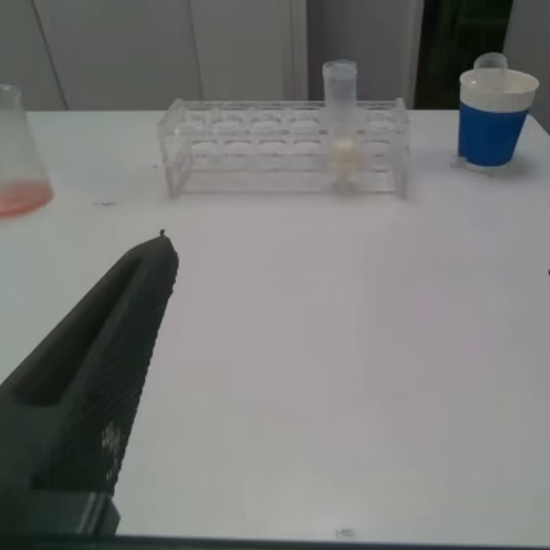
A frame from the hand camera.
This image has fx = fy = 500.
Query: 4 inches wide hole, the cup at (498, 89) pass or not
1) Yes
2) No
Result: 1
Query: Please tell me how long the cup at (498, 89) is.
1) 9.4 inches
2) 4.3 inches
Result: 2
